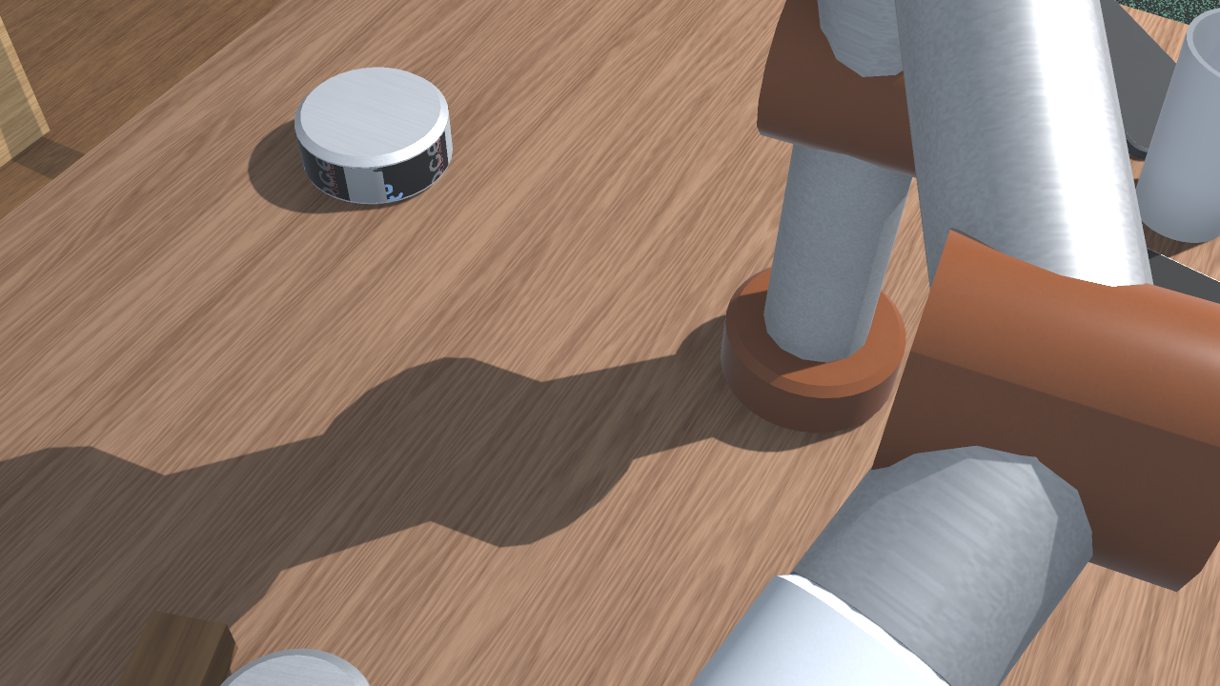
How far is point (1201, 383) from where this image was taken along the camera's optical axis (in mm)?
248

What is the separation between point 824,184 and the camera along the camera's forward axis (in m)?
0.48

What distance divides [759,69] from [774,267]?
0.25m

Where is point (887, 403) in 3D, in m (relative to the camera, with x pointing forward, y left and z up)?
(0.586, -0.135, -0.029)

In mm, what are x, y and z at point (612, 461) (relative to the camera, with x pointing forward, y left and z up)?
(561, -1, -55)

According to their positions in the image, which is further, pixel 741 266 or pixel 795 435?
pixel 741 266

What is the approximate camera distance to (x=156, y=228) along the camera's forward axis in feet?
2.15

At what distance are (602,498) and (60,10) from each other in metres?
2.05

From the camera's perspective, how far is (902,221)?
0.67 m

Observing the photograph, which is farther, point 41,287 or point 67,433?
point 41,287

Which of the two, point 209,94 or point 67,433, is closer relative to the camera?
point 67,433

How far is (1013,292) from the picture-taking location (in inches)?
10.30

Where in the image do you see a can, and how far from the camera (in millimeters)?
(374, 135), 653 millimeters

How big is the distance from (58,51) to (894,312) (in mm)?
1969

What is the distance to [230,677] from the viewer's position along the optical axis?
0.35 meters

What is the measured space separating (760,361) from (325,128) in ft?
0.91

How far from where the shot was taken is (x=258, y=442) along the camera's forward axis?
0.56m

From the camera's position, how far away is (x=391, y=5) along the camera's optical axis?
790 millimetres
